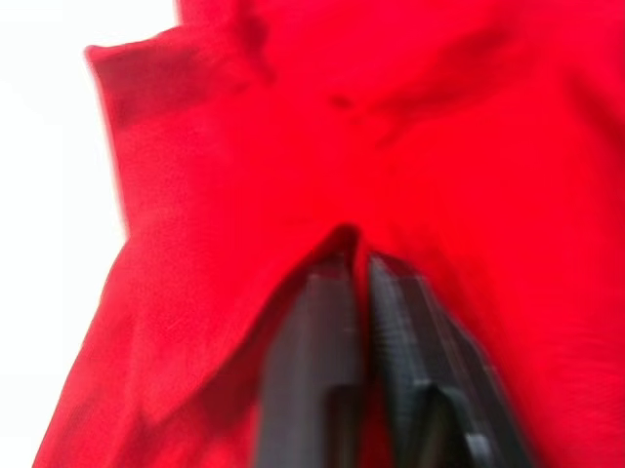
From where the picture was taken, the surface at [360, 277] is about 3.2 in away.
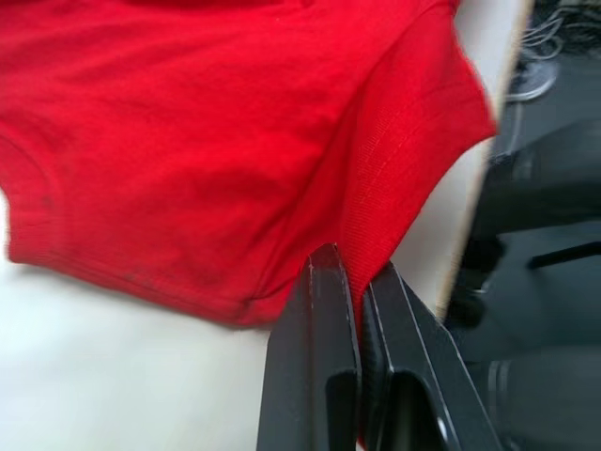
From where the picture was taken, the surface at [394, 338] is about 2.4 in away.
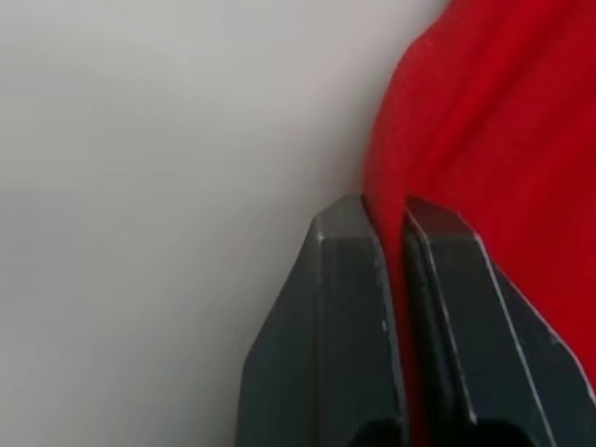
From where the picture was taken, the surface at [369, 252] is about 2.8 in away.
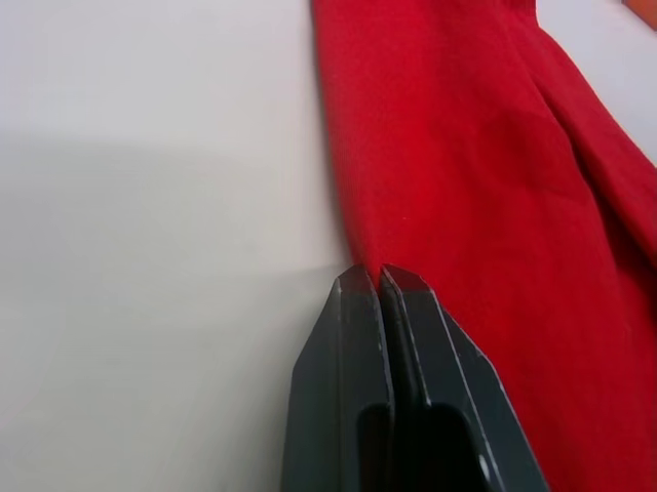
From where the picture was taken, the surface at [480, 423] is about 2.1 in away.
